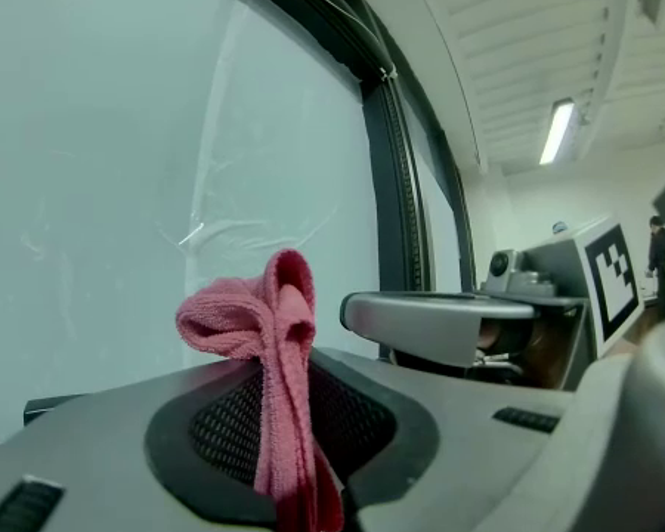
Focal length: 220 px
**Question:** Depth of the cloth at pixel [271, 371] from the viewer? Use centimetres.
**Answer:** Depth: 8.2cm.

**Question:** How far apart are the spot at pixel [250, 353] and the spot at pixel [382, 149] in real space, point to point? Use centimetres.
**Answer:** roughly 55.0cm

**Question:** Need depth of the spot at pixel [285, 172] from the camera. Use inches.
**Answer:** That's 11.2in.

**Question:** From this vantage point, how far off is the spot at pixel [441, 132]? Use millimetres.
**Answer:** About 2139mm from the camera.

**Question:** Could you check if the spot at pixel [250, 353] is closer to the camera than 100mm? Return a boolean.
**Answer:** true

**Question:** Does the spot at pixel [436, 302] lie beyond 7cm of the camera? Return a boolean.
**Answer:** true

